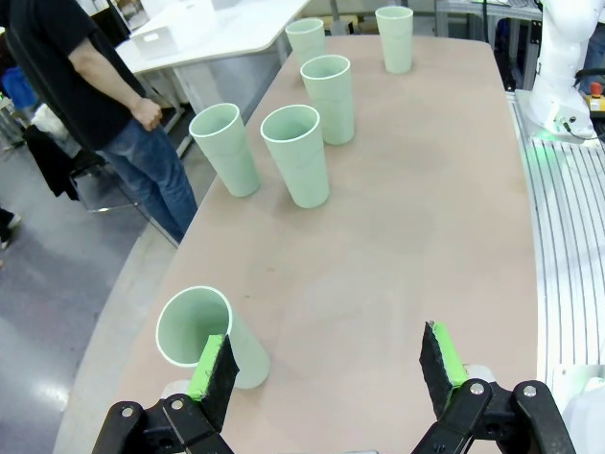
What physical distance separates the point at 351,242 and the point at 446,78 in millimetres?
534

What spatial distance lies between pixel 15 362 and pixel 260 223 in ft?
7.54

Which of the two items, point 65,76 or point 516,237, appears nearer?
point 516,237

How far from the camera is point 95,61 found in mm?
811

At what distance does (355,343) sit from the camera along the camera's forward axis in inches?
17.48

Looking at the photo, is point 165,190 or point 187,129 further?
point 187,129

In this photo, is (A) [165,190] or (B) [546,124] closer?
(B) [546,124]

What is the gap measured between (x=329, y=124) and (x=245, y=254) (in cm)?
29.0

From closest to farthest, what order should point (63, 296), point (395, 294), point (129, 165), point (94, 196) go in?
point (395, 294) < point (129, 165) < point (63, 296) < point (94, 196)

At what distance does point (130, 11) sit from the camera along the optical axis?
2.13m

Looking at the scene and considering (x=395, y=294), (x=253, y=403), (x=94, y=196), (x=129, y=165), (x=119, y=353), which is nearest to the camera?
(x=253, y=403)

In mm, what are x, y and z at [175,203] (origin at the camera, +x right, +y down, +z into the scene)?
(-538, -103, 1410)

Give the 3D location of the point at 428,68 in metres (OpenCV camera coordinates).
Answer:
(0.325, -0.413, 0.799)

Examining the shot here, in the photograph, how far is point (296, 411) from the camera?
15.92 inches

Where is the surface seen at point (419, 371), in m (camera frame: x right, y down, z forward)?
(0.150, 0.185, 0.401)

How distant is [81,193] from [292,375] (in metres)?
2.76

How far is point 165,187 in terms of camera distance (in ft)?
4.39

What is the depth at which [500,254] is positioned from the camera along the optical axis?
1.538 ft

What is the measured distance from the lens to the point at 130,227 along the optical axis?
6.805 feet

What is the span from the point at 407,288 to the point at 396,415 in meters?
0.18

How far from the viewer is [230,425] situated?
405 millimetres

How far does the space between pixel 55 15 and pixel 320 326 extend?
1031 mm

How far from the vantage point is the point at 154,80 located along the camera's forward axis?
253.9cm
